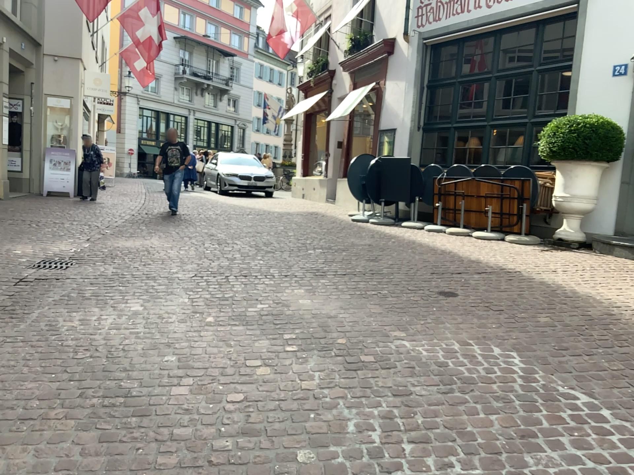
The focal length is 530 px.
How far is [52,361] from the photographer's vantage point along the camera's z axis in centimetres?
307

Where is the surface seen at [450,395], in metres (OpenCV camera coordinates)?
(0.71, 0.81, 2.73)

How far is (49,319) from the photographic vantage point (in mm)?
3766

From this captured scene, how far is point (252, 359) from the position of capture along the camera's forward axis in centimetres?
316

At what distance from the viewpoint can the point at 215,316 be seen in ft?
12.8

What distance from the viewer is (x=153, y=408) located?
2584 millimetres

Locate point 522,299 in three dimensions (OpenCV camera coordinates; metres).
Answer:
(1.78, 0.52, 4.47)

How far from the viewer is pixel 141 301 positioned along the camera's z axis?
4.23 meters

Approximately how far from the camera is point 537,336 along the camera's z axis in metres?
3.58

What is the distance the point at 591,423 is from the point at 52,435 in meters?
2.46

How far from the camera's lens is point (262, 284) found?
4801 mm

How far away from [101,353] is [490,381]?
2.26 meters

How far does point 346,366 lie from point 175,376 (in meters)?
0.96

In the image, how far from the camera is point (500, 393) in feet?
9.06

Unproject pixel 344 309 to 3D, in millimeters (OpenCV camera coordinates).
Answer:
(252, 558, 4141)

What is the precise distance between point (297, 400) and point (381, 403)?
421mm

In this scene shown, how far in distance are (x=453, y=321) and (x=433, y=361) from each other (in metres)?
0.80
